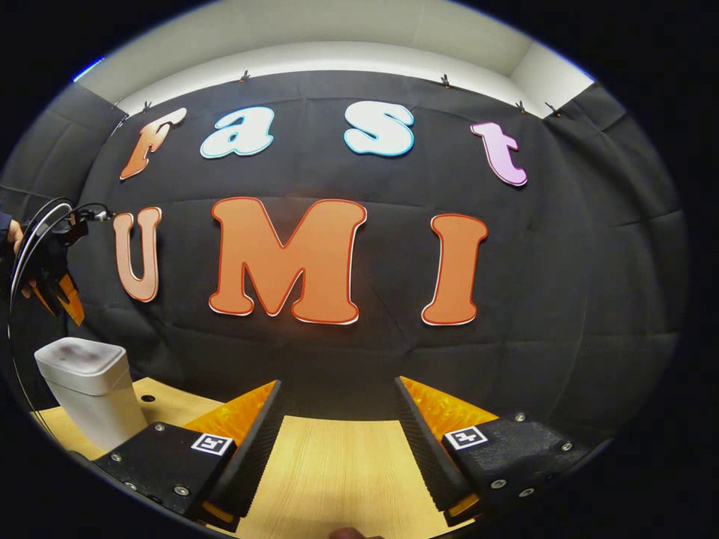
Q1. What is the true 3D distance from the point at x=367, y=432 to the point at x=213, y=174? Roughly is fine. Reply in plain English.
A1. It's about 91 centimetres.

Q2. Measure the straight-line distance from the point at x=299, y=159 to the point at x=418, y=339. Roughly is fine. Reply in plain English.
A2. Close to 56 centimetres.

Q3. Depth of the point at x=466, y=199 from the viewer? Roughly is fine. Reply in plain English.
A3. Maybe 53 centimetres.

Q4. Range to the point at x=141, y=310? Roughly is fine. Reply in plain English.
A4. 48 centimetres or so.

